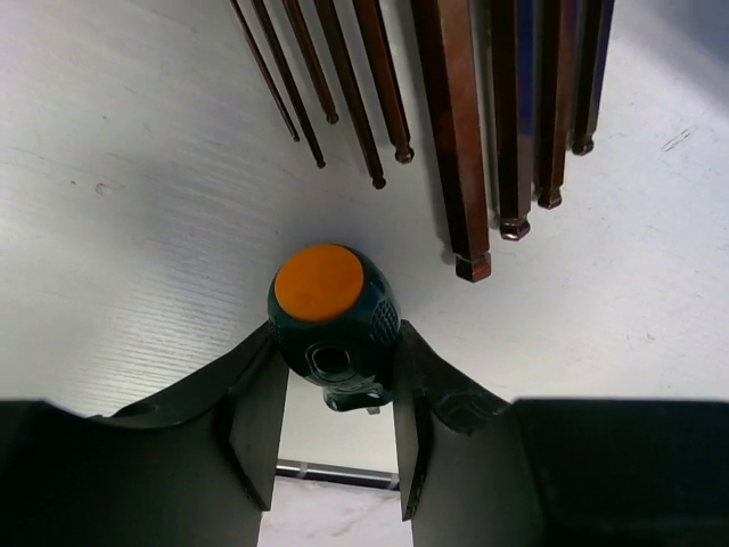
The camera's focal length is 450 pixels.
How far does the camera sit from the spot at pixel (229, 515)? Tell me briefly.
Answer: 80 millimeters from the camera.
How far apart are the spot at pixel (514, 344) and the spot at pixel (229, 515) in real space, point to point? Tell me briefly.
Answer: ~123 millimeters
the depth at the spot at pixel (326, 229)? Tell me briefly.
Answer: Maybe 124 millimeters.
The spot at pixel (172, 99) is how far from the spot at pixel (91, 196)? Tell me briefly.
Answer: Estimated: 36 millimeters.
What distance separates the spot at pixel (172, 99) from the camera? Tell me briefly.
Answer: Around 95 millimeters.
